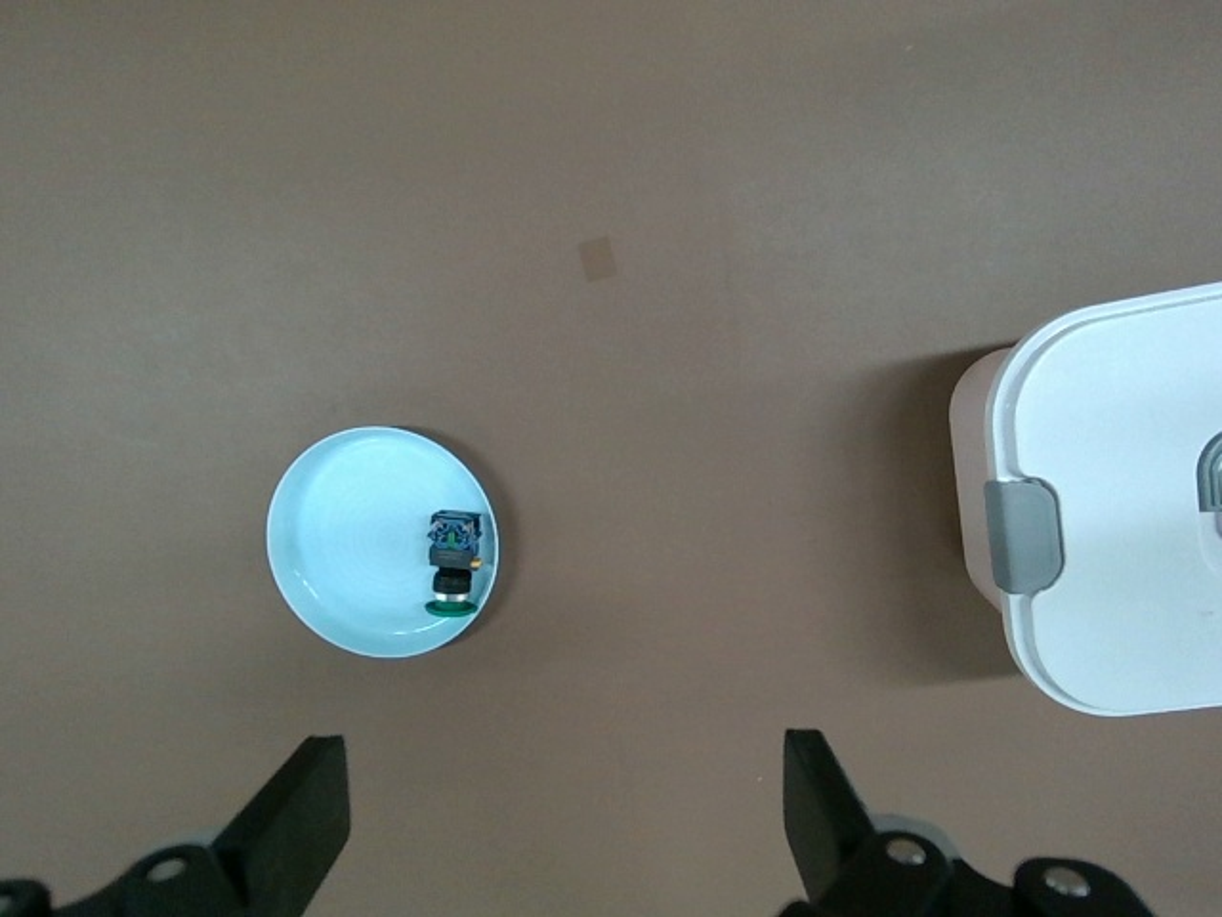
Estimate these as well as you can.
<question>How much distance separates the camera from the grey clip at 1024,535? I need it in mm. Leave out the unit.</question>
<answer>407</answer>
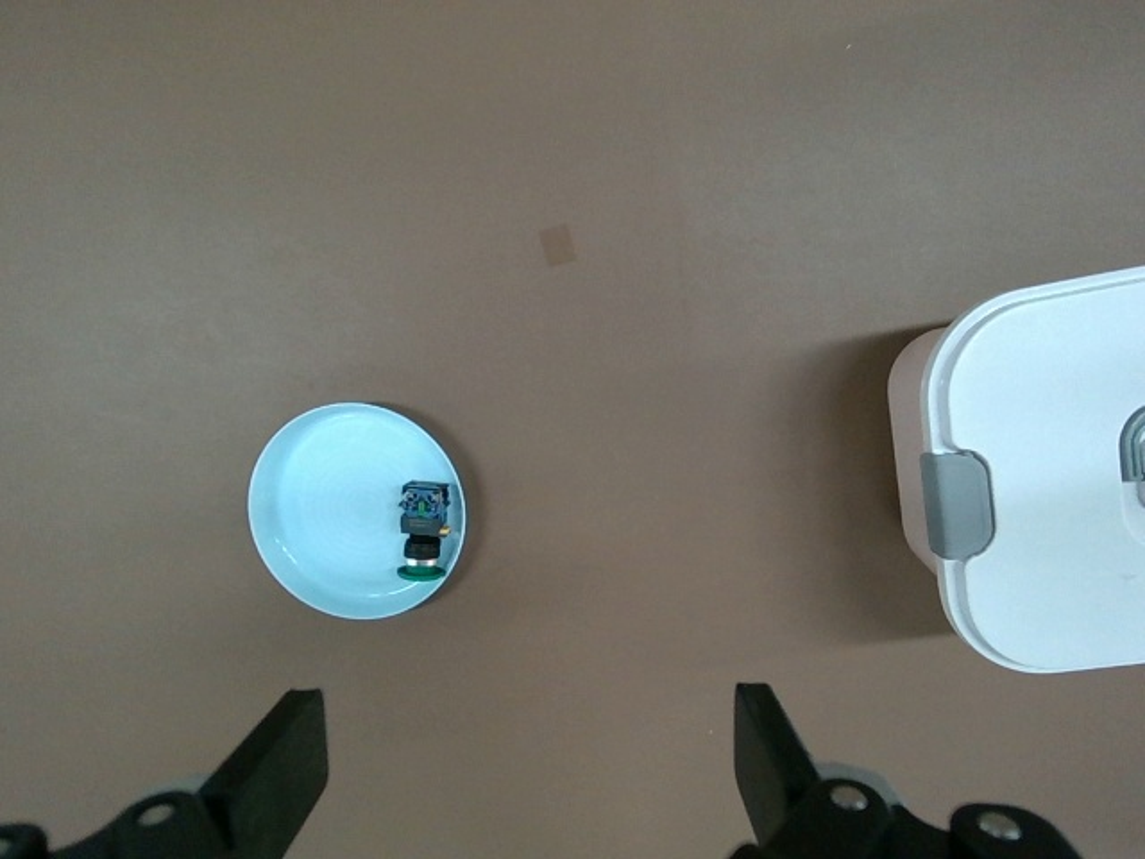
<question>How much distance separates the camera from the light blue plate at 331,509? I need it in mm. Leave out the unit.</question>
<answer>593</answer>
